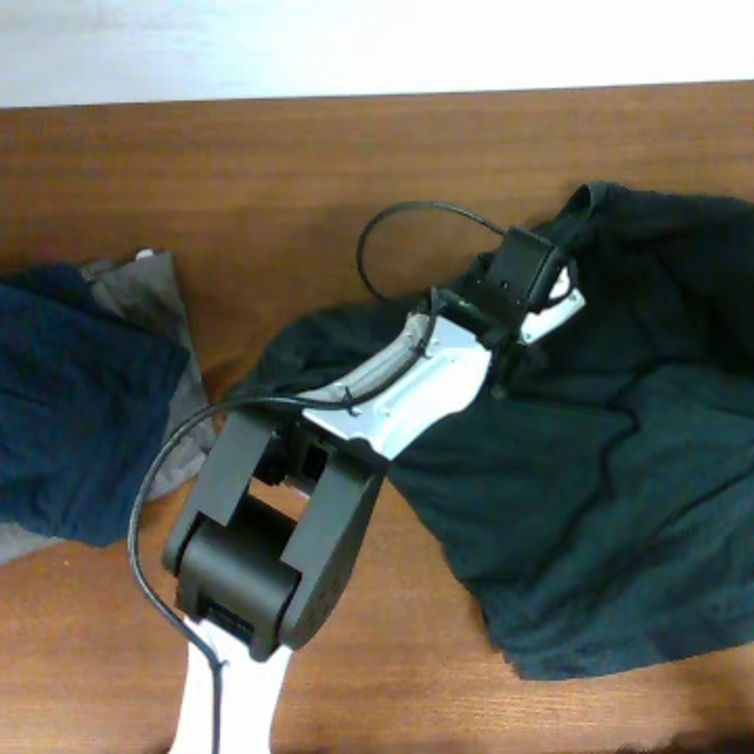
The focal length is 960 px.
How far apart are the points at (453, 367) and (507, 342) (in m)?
0.081
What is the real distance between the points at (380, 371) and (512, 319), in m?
0.144
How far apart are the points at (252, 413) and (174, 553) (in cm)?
9.2
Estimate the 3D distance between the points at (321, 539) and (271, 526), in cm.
4.3
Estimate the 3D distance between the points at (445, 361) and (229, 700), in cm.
25.1
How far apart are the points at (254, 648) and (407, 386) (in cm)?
17.8
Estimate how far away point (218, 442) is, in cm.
52.8
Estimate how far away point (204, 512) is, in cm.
53.0
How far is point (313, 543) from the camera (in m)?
0.515
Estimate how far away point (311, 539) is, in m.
0.515
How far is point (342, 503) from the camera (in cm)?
51.1
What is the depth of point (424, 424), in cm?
63.4
